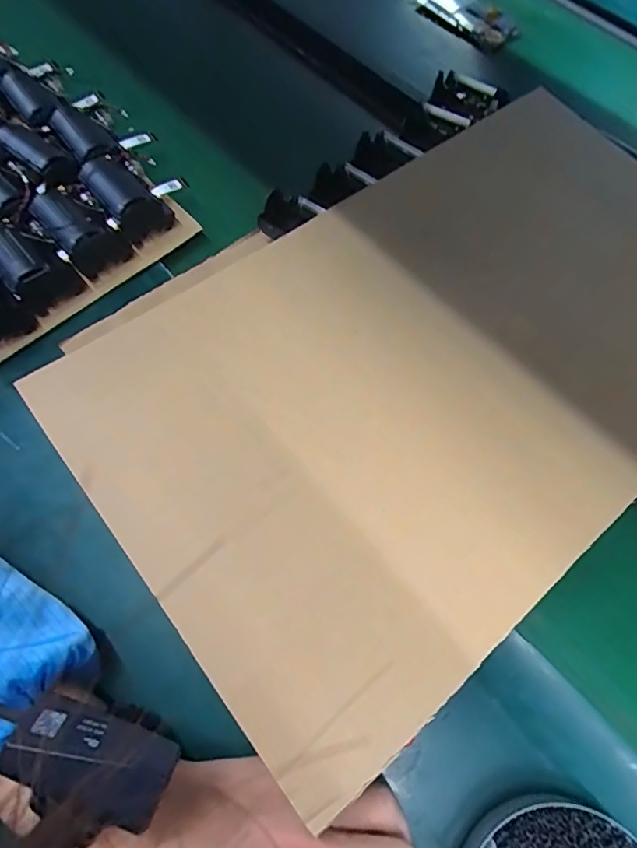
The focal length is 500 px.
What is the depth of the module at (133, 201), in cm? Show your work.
Opposite edges: (95, 158), (158, 233)
Real span ≈ 8.4 cm
Span in the image = √((158 - 95)² + (233 - 158)²) = 98 px
Distance = focal length · real span / span in the image = 500 · 8.4 / 98 = 42.9 cm
